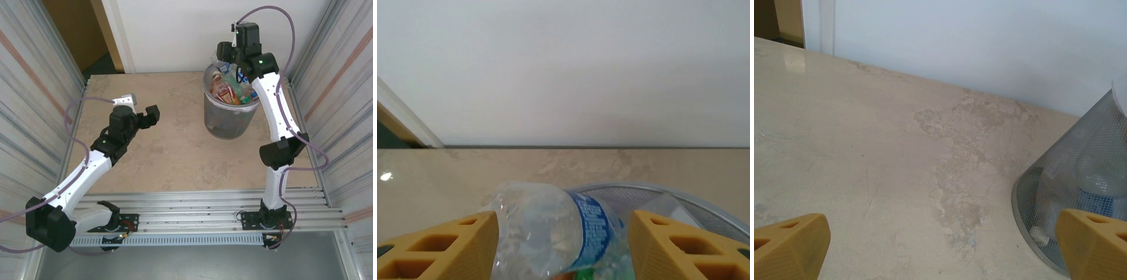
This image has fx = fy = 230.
- In this wrist-cam shot, is the blue label at (593, 230) right of the fingers?
[A] Yes
[B] No
- [A] Yes
- Which direction, up or down in its own view, must the hand go to point right at the blue label at (593, 230)?
[A] up
[B] down
- [B] down
- How far must the jaws travel forward to reach the level of the blue label at (593, 230)?
[A] 4.2 cm
[B] 7.4 cm
- [A] 4.2 cm
